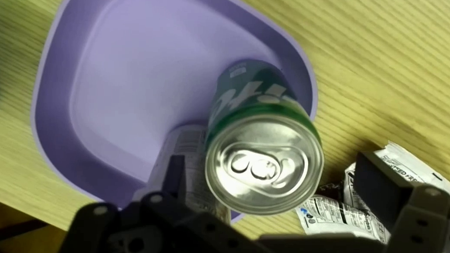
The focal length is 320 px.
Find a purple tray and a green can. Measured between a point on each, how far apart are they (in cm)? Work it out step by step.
Purple tray: pixel (126, 64), depth ~ 23.5 cm
Green can: pixel (251, 93), depth ~ 15.5 cm
Offset in the image plane ~ 8.8 cm
Depth offset = 23.5 - 15.5 = 8.0 cm
Straight-line distance = sqrt(offset in the image plane**2 + depth offset**2) = sqrt(8.8**2 + 8.0**2) = 11.9 cm
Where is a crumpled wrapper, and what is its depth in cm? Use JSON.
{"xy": [342, 220], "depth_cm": 23.6}
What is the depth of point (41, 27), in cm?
23.0
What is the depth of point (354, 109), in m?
0.24
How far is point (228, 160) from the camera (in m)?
0.14
